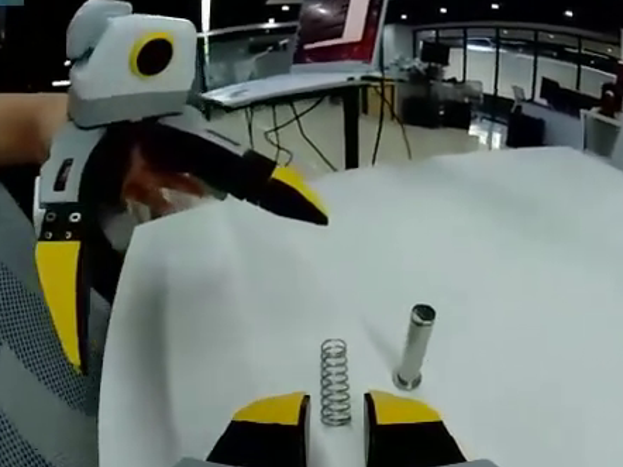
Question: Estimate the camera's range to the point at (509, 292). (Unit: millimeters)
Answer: 201 millimeters

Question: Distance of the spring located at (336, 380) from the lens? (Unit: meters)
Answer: 0.155 meters

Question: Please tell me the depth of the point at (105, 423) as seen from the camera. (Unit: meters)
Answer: 0.131 meters

